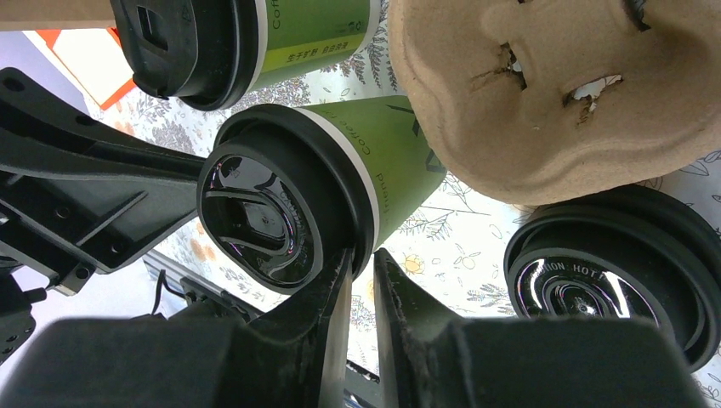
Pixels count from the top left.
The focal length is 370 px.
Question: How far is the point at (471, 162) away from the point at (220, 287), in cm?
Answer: 50.8 centimeters

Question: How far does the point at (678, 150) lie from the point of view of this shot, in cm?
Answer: 10.5 centimeters

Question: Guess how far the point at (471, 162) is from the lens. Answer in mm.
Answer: 150 millimeters

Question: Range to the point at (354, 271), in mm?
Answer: 149 millimeters

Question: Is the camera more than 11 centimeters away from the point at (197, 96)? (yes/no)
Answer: yes

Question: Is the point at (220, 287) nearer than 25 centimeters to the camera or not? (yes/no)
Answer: no

